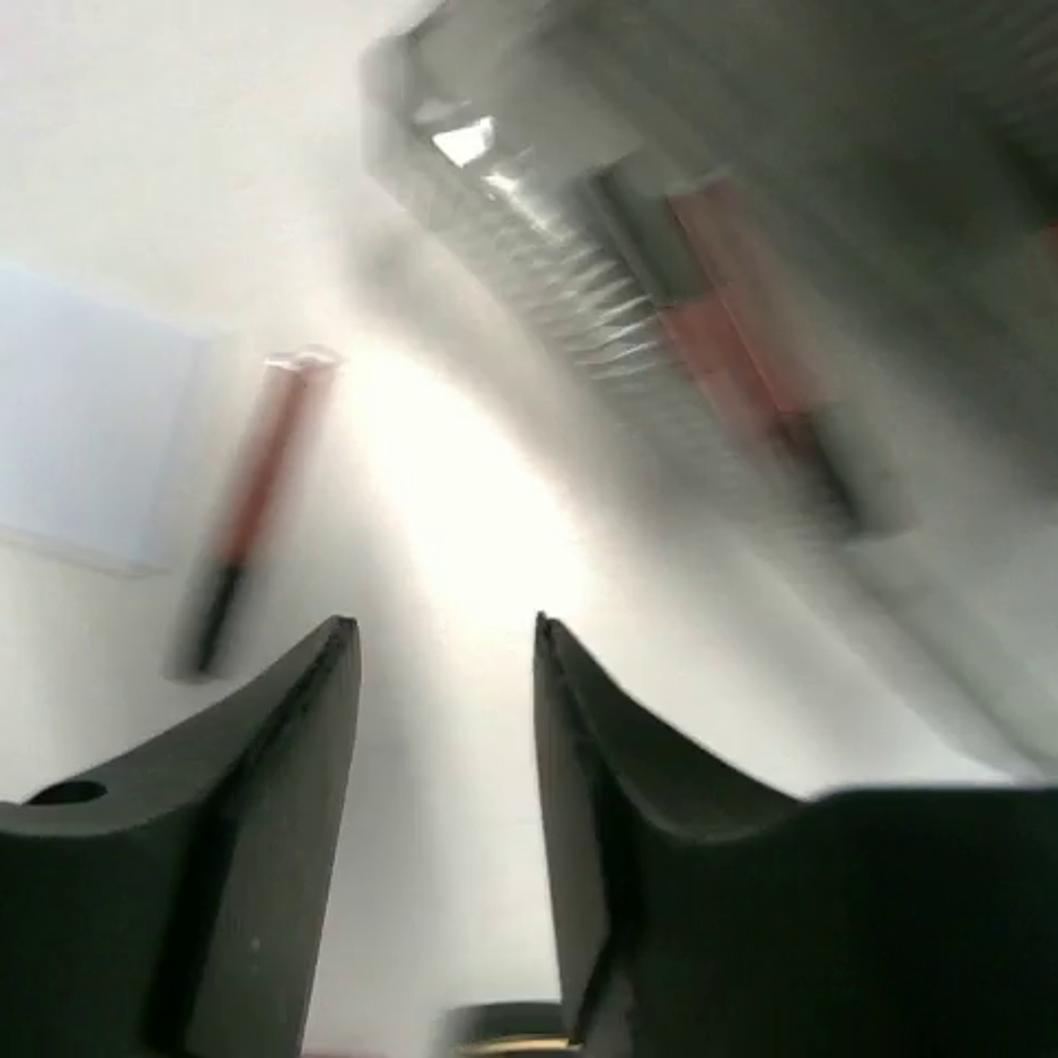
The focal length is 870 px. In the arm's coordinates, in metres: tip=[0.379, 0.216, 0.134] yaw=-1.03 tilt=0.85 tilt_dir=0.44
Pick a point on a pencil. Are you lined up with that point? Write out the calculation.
Pencil: at (250, 512)
Going straight down, the gripper lands at: (418, 579)
Error right in the picture: about -0.051 m
Error up in the picture: about 0.020 m
Picture right, in the arm's axes = (cos(yaw), sin(yaw)) = (cos(-1.03), sin(-1.03)) = (0.515, -0.857)
Picture up, in the arm's axes = (-sin(yaw), cos(yaw)) = (0.857, 0.515)
Move = error right * picture right + error up * picture up = -0.051 * (0.515, -0.857) + 0.020 * (0.857, 0.515) = (-0.009, 0.054) m
Goal = tip + move = (0.379, 0.216) + (-0.009, 0.054) = (0.370, 0.270) m
Distance to move = sqrt((-0.009)^2 + 0.054^2) = 0.055 m
Lined up (within 0.02 m)? 0.055 >= 0.02, so no
